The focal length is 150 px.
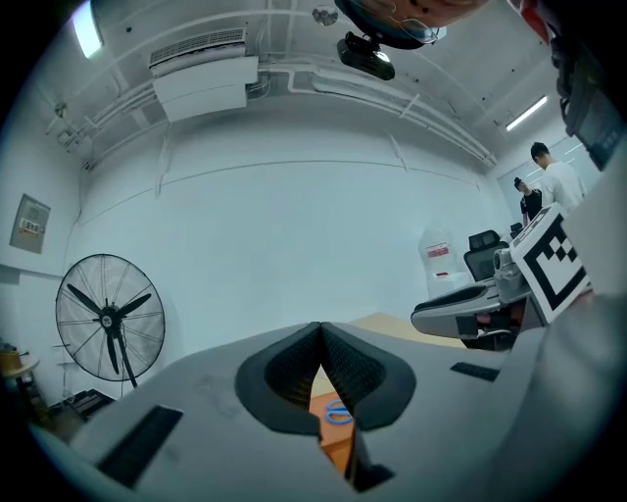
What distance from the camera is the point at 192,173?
3.129 feet

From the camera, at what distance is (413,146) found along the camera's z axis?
1699 millimetres

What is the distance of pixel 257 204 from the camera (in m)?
1.016

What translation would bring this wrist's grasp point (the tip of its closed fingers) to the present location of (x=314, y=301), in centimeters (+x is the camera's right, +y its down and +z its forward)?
(-2.6, 28.4, 84.5)

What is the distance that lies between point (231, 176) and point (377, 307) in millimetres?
1534

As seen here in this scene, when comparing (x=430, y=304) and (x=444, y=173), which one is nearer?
(x=430, y=304)

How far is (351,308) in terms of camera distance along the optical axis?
3.264 ft

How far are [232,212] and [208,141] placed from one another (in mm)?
906

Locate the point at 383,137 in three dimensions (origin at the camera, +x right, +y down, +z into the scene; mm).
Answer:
(857, -1476, 1560)

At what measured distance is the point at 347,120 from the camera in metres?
1.495

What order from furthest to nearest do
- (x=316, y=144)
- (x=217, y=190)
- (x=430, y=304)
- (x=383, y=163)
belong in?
1. (x=383, y=163)
2. (x=316, y=144)
3. (x=217, y=190)
4. (x=430, y=304)

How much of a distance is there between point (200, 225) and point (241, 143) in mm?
857

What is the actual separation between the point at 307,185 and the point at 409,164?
1.411 metres

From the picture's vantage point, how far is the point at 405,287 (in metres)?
1.126

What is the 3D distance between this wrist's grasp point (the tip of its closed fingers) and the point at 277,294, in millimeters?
880

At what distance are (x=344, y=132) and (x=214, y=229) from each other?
5.423 ft

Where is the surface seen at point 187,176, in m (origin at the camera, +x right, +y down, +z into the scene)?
(-1.101, -0.627, 0.938)

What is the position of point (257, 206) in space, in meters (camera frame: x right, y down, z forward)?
(-0.441, -0.325, 1.013)

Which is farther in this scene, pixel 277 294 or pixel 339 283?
pixel 339 283

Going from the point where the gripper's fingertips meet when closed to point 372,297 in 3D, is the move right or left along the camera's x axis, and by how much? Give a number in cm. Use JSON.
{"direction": "right", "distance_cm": 40.5}

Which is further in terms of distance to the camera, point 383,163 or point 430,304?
point 383,163

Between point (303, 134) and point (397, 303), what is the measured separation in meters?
1.798

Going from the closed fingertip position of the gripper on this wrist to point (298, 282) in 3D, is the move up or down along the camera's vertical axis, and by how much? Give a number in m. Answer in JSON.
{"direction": "down", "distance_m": 0.159}

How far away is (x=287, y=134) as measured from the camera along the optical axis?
4.050 ft

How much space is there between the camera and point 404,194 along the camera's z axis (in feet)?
4.495

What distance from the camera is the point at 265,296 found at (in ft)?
2.941

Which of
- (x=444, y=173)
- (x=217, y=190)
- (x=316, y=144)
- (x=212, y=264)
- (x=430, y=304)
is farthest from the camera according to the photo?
(x=444, y=173)
